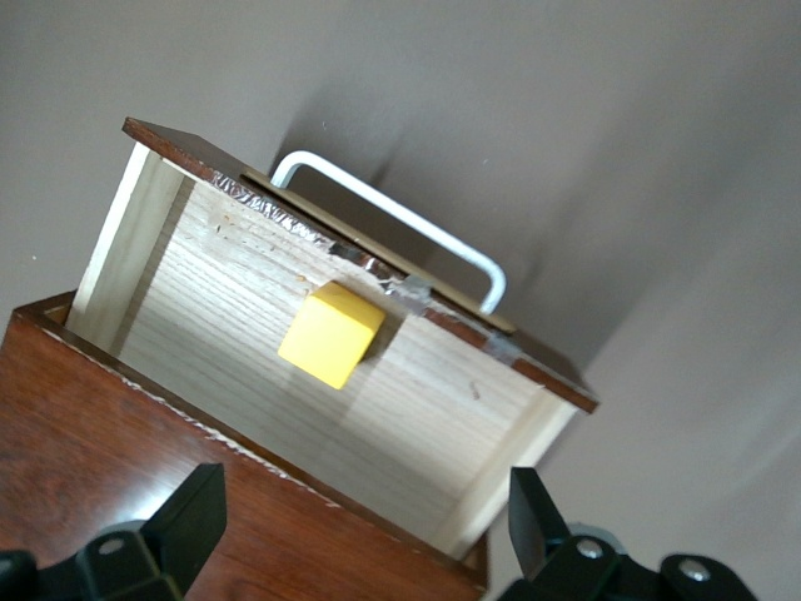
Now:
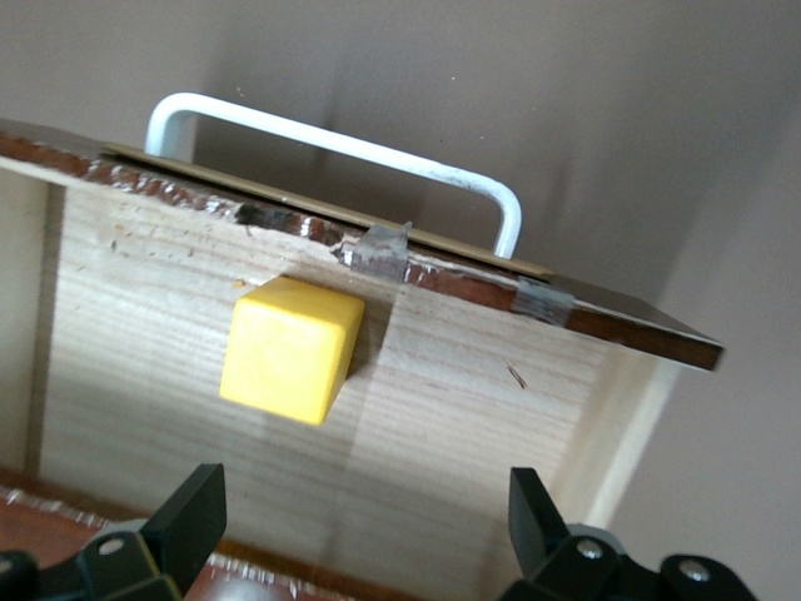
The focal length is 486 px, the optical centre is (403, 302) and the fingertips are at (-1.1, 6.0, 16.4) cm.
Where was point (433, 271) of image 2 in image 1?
[441, 314]
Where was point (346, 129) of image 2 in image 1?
[395, 177]
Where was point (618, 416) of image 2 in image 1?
[532, 431]
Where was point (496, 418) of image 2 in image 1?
[453, 415]
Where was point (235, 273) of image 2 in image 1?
[300, 271]
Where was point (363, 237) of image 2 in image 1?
[404, 281]
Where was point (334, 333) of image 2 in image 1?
[366, 334]
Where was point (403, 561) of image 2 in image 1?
[364, 499]
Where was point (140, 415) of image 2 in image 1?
[201, 351]
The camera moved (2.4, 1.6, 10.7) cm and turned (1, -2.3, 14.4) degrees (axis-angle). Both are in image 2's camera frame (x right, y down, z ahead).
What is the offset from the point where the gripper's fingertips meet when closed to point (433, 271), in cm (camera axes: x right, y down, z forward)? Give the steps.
In image 1: (441, 314)
Lens distortion: small
Without the rotation = (441, 314) rotated by (-1, 2.3, -14.4) degrees = (463, 310)
Disparity in y = 310 - 271 = 39 px
Pixels from centre = 310 - 302 = 8 px
Depth = (focal length * move down - pixels from centre * move ahead) / disparity = (486 * 1.6 - 8 * 10.7) / 39 = (777.6 - 85.6) / 39 = 692 / 39 = 17.7 cm
Right of the camera = (x - centre x) * depth / focal length = (433 - 403) * 17.7 / 486 = 1.1 cm
Down from the camera = (y - centre y) * depth / focal length = (271 - 302) * 17.7 / 486 = -1.1 cm
Offset = (right, down, depth) - fingertips = (1.1, -1.1, 17.7) - (-1.1, 6.0, 16.4) = (2.2, -7.1, 1.3) cm
Between the fingers? no
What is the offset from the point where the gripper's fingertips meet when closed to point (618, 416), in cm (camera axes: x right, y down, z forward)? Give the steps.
In image 1: (532, 431)
Lens distortion: small
Without the rotation = (532, 431) rotated by (-1, 2.3, -14.4) degrees = (583, 402)
Disparity in x = 583 - 618 = -35 px
Pixels from centre = 583 - 403 = 180 px
Depth = (focal length * move right - pixels from centre * move ahead) / disparity = (486 * 2.4 - 180 * 10.7) / (-35) = (1166.4 - 1926) / (-35) = -759.6 / (-35) = 21.7 cm
Right of the camera = (x - centre x) * depth / focal length = (618 - 403) * 21.7 / 486 = 9.6 cm
Down from the camera = (y - centre y) * depth / focal length = (416 - 302) * 21.7 / 486 = 5.1 cm
Offset = (right, down, depth) - fingertips = (9.6, 5.1, 21.7) - (-1.1, 6.0, 16.4) = (10.7, -0.9, 5.3) cm
Between the fingers? no
